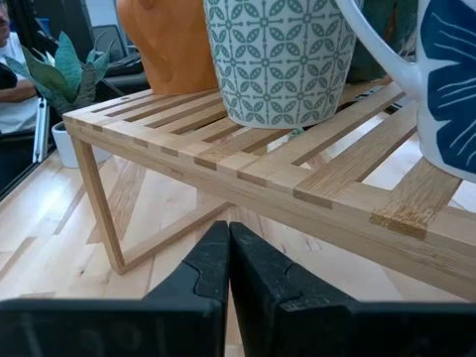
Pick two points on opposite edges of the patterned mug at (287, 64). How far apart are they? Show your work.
Physical size ≈ 7.1 cm
Edge pixels: (215, 64), (349, 64)
Size in pixels = 349 - 215 = 134 px
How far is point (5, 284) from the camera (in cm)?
35.0
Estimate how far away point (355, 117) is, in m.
0.182
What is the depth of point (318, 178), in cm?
12.6
